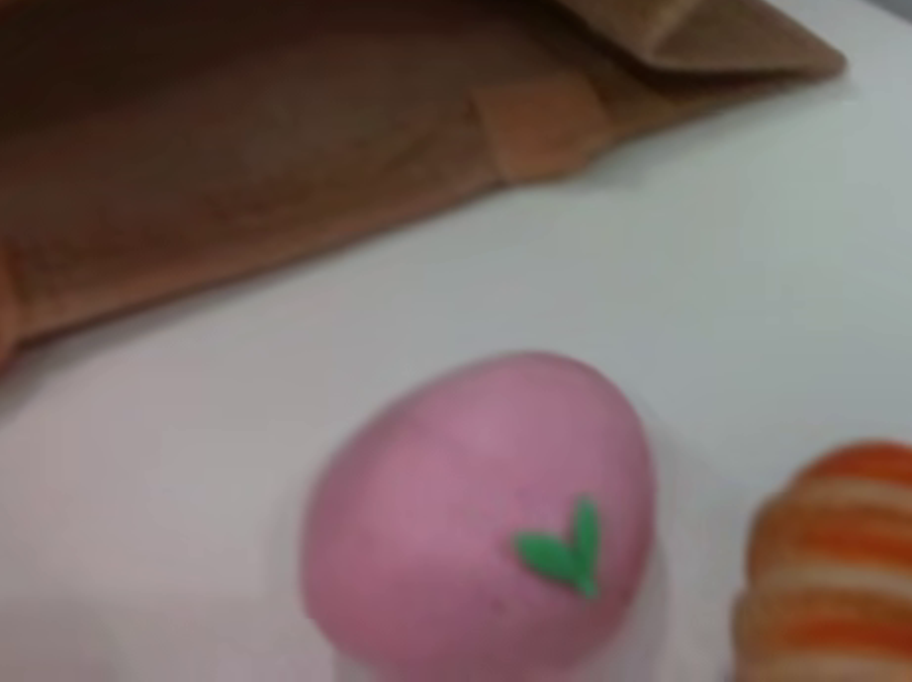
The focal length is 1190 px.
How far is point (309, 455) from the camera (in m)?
0.261
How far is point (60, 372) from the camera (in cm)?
27.3
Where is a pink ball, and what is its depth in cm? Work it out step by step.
Pixel: (483, 514)
Opposite edges: (305, 516), (657, 516)
Span in the image = 657 - 305 = 352 px
Actual span ≈ 6.2 cm
Depth = focal length * actual span / span in the image = 1190 * 6.2 / 352 = 21.0 cm
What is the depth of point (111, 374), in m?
0.273
